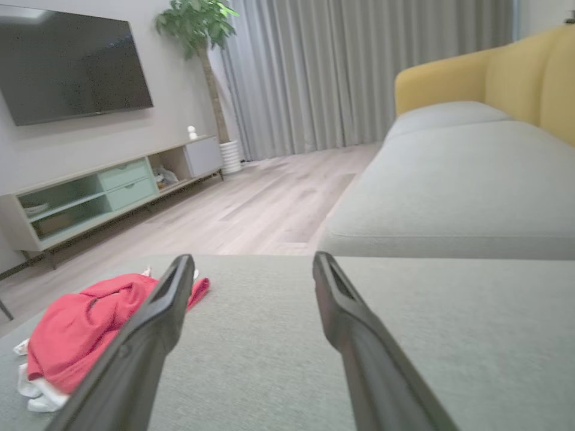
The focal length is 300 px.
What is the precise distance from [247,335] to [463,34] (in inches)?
140.53

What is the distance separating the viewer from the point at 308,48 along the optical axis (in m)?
3.428

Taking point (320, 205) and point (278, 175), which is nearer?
point (320, 205)

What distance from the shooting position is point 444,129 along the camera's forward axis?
1337mm

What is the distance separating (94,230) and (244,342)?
8.336 ft

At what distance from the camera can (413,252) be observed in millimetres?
542

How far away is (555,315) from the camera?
26.4 centimetres

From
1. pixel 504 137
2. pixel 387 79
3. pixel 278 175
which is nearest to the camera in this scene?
pixel 504 137

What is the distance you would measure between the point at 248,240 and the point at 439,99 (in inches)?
76.43

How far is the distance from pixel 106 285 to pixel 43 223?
1962 mm

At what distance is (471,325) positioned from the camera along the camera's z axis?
0.263 meters

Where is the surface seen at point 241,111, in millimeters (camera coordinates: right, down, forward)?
(-615, -1356, 3943)

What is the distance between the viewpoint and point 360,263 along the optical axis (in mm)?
404

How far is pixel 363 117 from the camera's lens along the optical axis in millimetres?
3475

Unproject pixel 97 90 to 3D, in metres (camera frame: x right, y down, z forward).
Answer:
(-1.472, -0.981, 2.197)

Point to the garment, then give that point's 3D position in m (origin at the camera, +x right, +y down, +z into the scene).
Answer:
[88,336], at (-0.212, 0.128, 0.280)

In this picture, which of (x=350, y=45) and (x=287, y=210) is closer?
(x=287, y=210)

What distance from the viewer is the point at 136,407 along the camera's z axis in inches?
2.19
